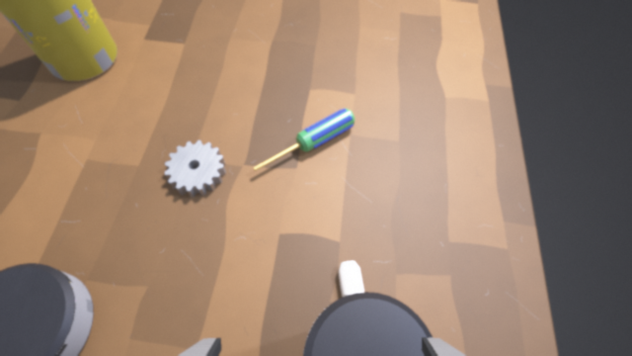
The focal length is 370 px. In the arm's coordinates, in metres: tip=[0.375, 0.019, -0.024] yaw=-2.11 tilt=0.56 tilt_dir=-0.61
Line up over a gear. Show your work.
Gear: at (194, 159)
Spot straight below the gripper: (317, 350)
Gap right in the picture: about -0.111 m
Gap up in the picture: about 0.168 m
Picture right, in the arm's axes = (cos(yaw), sin(yaw)) = (cos(-2.11), sin(-2.11)) = (-0.513, -0.858)
Picture up, in the arm's axes = (-sin(yaw), cos(yaw)) = (0.858, -0.513)
Move = gap right * picture right + gap up * picture up = -0.111 * (-0.513, -0.858) + 0.168 * (0.858, -0.513) = (0.201, 0.009) m
Target = tip + move = (0.375, 0.019) + (0.201, 0.009) = (0.576, 0.028) m
Length of the move = sqrt(0.201^2 + 0.009^2) = 0.201 m
Lined up already (within 0.02 m)? 0.201 >= 0.02, so no
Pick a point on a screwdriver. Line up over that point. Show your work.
Screwdriver: at (318, 133)
Spot straight below the gripper: (317, 350)
Gap right in the picture: about 0.006 m
Gap up in the picture: about 0.195 m
Picture right, in the arm's axes = (cos(yaw), sin(yaw)) = (cos(-2.11), sin(-2.11)) = (-0.513, -0.858)
Picture up, in the arm's axes = (-sin(yaw), cos(yaw)) = (0.858, -0.513)
Move = gap right * picture right + gap up * picture up = 0.006 * (-0.513, -0.858) + 0.195 * (0.858, -0.513) = (0.164, -0.105) m
Target = tip + move = (0.375, 0.019) + (0.164, -0.105) = (0.539, -0.086) m
Length of the move = sqrt(0.164^2 + (-0.105)^2) = 0.195 m
Lined up already (within 0.02 m)? 0.195 >= 0.02, so no
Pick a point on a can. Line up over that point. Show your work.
Can: at (42, 311)
Spot straight below the gripper: (317, 350)
Gap right in the picture: about -0.189 m
Gap up in the picture: about 0.029 m
Picture right, in the arm's axes = (cos(yaw), sin(yaw)) = (cos(-2.11), sin(-2.11)) = (-0.513, -0.858)
Picture up, in the arm's axes = (-sin(yaw), cos(yaw)) = (0.858, -0.513)
Move = gap right * picture right + gap up * picture up = -0.189 * (-0.513, -0.858) + 0.029 * (0.858, -0.513) = (0.122, 0.147) m
Target = tip + move = (0.375, 0.019) + (0.122, 0.147) = (0.497, 0.166) m
Length of the move = sqrt(0.122^2 + 0.147^2) = 0.191 m
Lined up already (within 0.02 m)? 0.191 >= 0.02, so no
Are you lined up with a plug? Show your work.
Plug: at (350, 278)
Spot straight below the gripper: (317, 350)
Gap right in the picture: about 0.031 m
Gap up in the picture: about 0.059 m
Picture right, in the arm's axes = (cos(yaw), sin(yaw)) = (cos(-2.11), sin(-2.11)) = (-0.513, -0.858)
Picture up, in the arm's axes = (-sin(yaw), cos(yaw)) = (0.858, -0.513)
Move = gap right * picture right + gap up * picture up = 0.031 * (-0.513, -0.858) + 0.059 * (0.858, -0.513) = (0.035, -0.057) m
Target = tip + move = (0.375, 0.019) + (0.035, -0.057) = (0.410, -0.038) m
Length of the move = sqrt(0.035^2 + (-0.057)^2) = 0.067 m
Lined up (within 0.02 m)? 0.067 >= 0.02, so no
